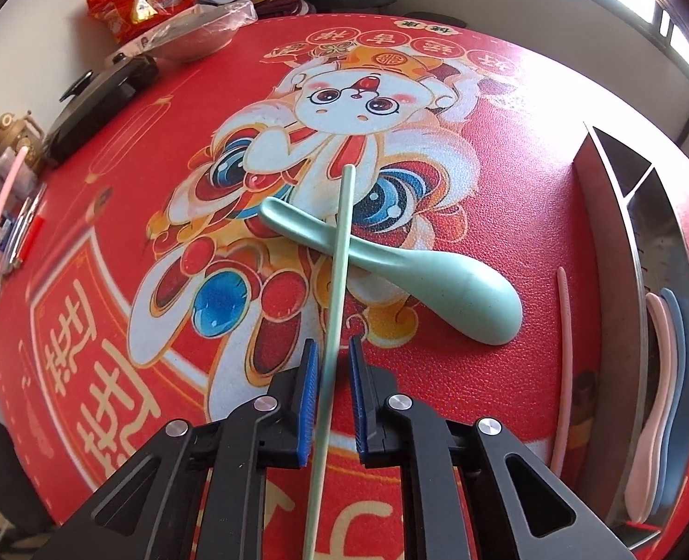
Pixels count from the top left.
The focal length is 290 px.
the spot at pixel (463, 373) z distance from camera: 119 mm
3D dist the spot at pixel (397, 274) to the spot at pixel (269, 73): 277 mm
the spot at pixel (118, 225) to the spot at pixel (319, 146) dist: 178 mm
the spot at pixel (414, 291) observed depth: 125 mm
the spot at pixel (118, 225) depth: 182 mm
front-most of the spot at pixel (364, 42), the spot at pixel (319, 146): The spot at pixel (319, 146)
the spot at pixel (463, 373) / the spot at pixel (414, 291) distance: 45 mm
depth of the spot at pixel (397, 274): 130 mm
